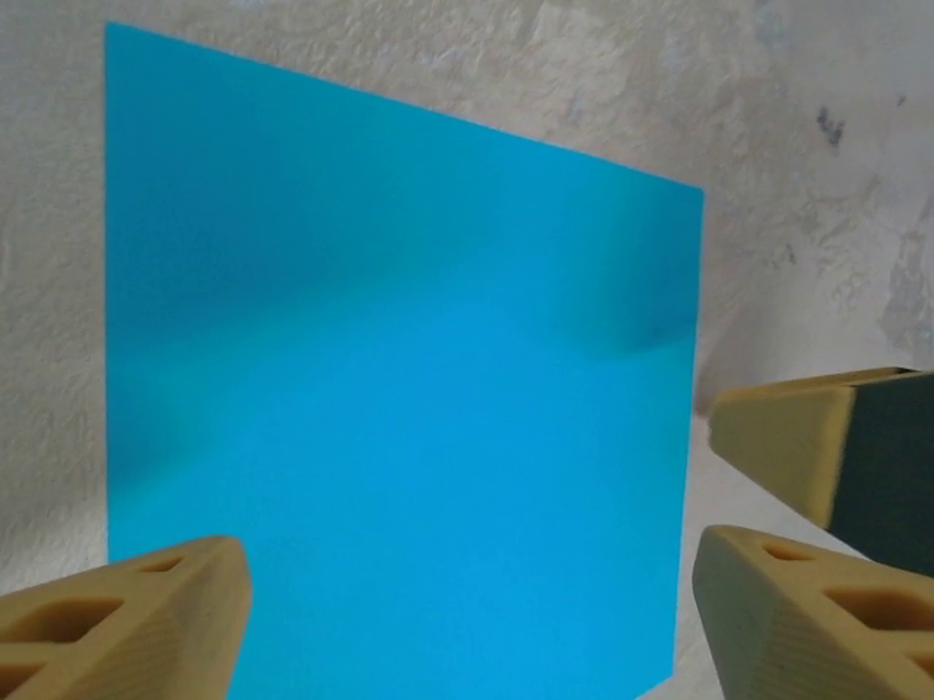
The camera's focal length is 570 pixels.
The up/down move of the end effector in its own frame that lines it up with the teal paper @ [400, 324] is 1.4cm up.
The along-axis distance from the fingertips to the teal paper @ [400, 324] works out to 6.1cm.
